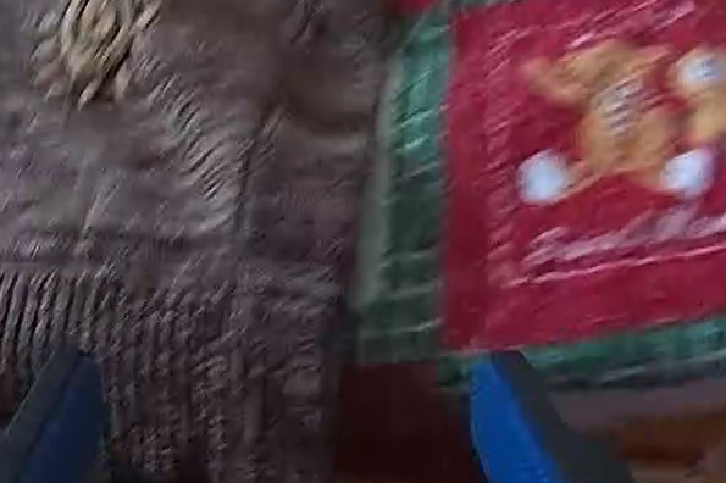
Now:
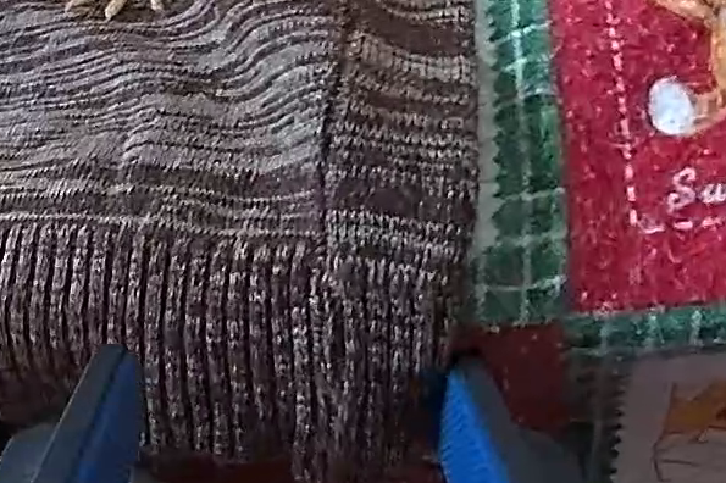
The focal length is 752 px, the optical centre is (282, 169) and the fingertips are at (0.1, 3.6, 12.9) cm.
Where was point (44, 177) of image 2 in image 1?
[23, 236]
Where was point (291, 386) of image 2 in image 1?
[208, 409]
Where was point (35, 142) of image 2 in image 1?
[18, 207]
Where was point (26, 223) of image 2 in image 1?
[5, 274]
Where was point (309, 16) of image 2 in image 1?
[237, 100]
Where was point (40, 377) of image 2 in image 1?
[8, 403]
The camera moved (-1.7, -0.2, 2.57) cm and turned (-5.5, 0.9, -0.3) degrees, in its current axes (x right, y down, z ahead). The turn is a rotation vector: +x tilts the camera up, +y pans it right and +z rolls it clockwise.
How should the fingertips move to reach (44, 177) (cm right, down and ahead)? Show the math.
Same point in image 1: (23, 236)
Lens distortion: too large to triangulate
Depth by eye ~ 15.0 cm
Right of the camera ~ -4.9 cm
Down from the camera ~ 0.2 cm
Offset = (right, down, depth) - fingertips = (-4.9, 0.2, 15.0) - (0.1, 3.6, 12.9) = (-5.0, -3.4, 2.1) cm
Between the fingers? no
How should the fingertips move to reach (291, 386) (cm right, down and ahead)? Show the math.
Same point in image 1: (208, 409)
Lens distortion: small
With the camera's turn undone = (208, 409) rotated by (5.5, -0.9, 0.3) degrees = (197, 332)
Parallax in x = 197 - 291 = -94 px
Pixels from centre = 197 - 282 = -85 px
Depth = (focal length * move right - pixels from centre * move ahead) / parallax = (752 * (-1.7) - (-85) * 2.57) / (-94) = (-1278.4 - (-218.45)) / (-94) = -1059.95 / (-94) = 11.3 cm
Right of the camera = (x - centre x) * depth / focal length = (291 - 282) * 11.3 / 752 = 0.1 cm
Down from the camera = (y - centre y) * depth / focal length = (386 - 169) * 11.3 / 752 = 3.3 cm
Offset = (right, down, depth) - fingertips = (0.1, 3.3, 11.3) - (0.1, 3.6, 12.9) = (0.0, -0.3, -1.6) cm
Between the fingers? yes
